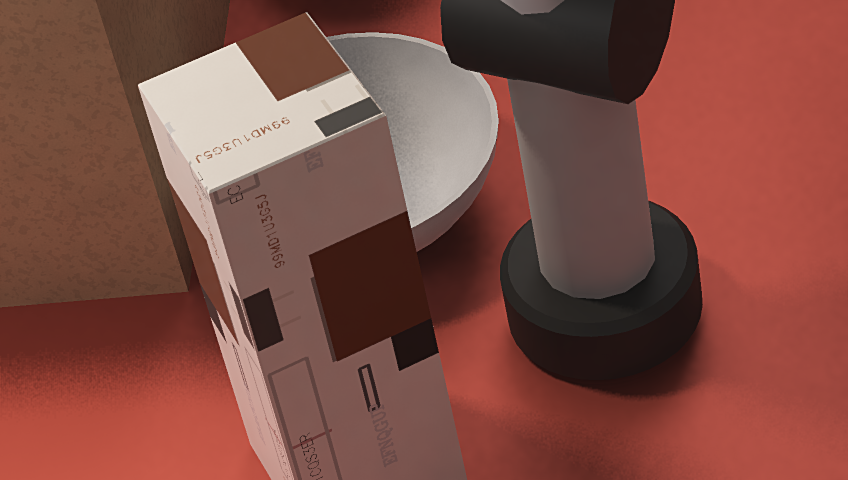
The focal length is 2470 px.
[INFO] the spot at pixel (22, 443) observed depth (inches): 42.0
[INFO] the spot at pixel (129, 156) observed depth (inches): 41.8
[INFO] the spot at pixel (21, 382) observed depth (inches): 43.1
